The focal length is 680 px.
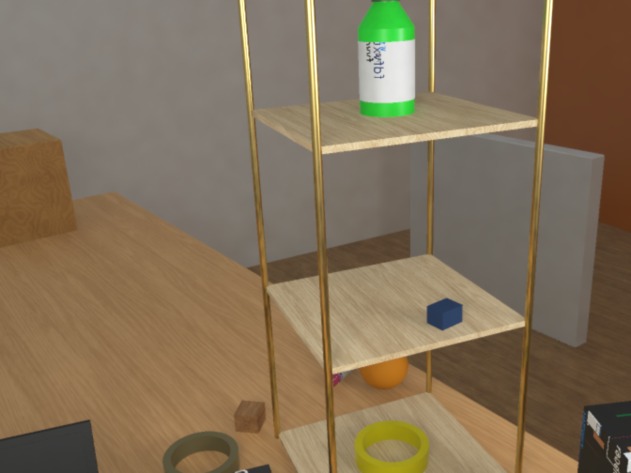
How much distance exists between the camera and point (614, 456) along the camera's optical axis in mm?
652

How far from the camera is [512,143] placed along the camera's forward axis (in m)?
2.462

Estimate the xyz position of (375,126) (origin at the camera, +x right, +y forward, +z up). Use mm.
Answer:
(59, 671, 109)

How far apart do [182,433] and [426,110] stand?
56.7 centimetres

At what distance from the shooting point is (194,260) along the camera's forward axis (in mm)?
1588

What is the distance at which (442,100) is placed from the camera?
2.608 feet

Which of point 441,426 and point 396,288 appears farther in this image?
point 441,426

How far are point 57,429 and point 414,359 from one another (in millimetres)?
1873

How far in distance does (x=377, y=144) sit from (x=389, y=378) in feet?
1.628

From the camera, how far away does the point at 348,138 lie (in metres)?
0.623

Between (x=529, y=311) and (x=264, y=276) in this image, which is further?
(x=264, y=276)

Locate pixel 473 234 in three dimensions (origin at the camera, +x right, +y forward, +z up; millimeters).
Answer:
(640, 2733, 10)

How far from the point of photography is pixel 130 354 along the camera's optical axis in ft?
3.910

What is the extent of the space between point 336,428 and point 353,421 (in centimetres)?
2.8

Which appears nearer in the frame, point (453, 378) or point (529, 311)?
point (529, 311)

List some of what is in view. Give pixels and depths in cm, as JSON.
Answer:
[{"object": "block", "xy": [250, 417], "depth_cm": 95.2}, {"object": "bottle", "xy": [386, 61], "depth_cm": 69.4}]

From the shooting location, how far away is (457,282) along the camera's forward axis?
0.846 metres

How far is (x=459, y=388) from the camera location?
225.2 centimetres
